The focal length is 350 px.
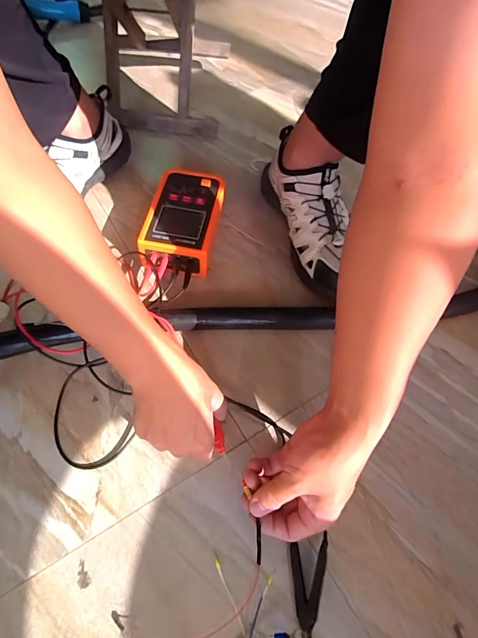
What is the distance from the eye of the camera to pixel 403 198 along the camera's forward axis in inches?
10.98

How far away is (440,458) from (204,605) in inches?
12.22

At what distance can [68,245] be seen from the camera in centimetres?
24.7

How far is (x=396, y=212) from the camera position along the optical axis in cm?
28.4

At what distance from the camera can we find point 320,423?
0.340 m

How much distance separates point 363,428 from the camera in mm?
314

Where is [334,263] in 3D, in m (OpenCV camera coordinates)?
(0.122, -0.074, 0.486)

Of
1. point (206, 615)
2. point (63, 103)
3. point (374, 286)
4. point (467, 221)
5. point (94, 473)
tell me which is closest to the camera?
point (467, 221)

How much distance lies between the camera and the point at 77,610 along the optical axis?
328mm

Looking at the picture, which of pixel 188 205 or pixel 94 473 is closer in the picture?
pixel 94 473

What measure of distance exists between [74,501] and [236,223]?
456mm

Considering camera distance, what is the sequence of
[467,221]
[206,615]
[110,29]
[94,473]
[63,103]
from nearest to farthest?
[467,221] < [206,615] < [94,473] < [63,103] < [110,29]

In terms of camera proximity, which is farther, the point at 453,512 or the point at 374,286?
the point at 453,512

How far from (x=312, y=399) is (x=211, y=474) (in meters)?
0.154

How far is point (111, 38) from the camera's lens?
2.001 ft

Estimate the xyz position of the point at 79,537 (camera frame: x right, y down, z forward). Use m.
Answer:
(-0.167, 0.227, 0.354)

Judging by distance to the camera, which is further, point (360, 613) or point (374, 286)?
point (360, 613)

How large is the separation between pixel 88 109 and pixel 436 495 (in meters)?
0.666

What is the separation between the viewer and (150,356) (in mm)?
306

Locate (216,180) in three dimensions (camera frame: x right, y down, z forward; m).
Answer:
(-0.039, -0.213, 0.542)

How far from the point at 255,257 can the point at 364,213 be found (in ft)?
0.867

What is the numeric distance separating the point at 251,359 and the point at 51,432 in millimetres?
262

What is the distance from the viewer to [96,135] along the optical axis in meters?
0.518
